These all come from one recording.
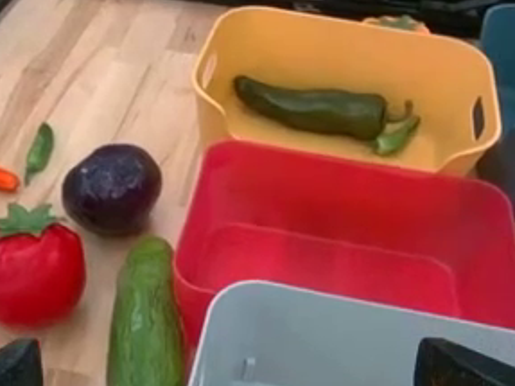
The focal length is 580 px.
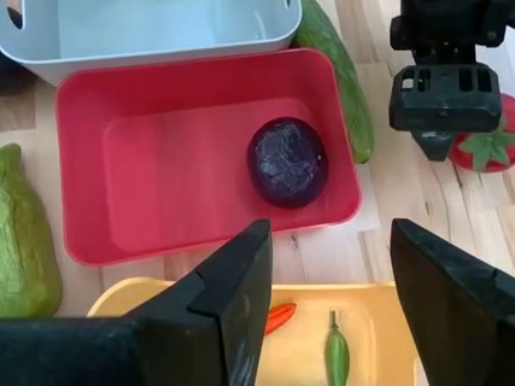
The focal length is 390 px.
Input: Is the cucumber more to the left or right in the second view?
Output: right
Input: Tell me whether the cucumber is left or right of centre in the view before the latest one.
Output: left
